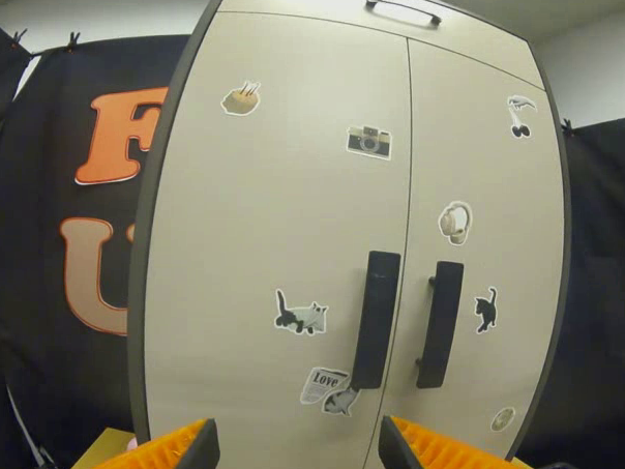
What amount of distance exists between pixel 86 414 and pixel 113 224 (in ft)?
1.953

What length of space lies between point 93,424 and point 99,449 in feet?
0.608

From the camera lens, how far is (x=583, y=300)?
62.3cm

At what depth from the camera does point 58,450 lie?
546 mm

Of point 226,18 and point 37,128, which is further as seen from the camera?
point 37,128

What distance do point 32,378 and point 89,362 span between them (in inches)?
7.62

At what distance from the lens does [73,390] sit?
611 mm

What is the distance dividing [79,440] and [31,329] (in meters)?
0.398

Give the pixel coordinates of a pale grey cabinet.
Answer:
(271, 281)

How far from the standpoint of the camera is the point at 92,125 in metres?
0.707

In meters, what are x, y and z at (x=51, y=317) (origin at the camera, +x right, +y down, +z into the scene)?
(-0.664, 0.220, 0.623)

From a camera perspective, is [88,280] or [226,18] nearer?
[226,18]

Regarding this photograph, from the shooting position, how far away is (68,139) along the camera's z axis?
684mm

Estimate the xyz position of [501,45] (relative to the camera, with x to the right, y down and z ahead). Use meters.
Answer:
(0.314, -0.370, 0.399)

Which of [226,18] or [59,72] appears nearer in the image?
[226,18]

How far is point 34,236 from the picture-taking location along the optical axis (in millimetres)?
625

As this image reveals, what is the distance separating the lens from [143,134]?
73.4cm

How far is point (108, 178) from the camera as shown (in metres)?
0.696
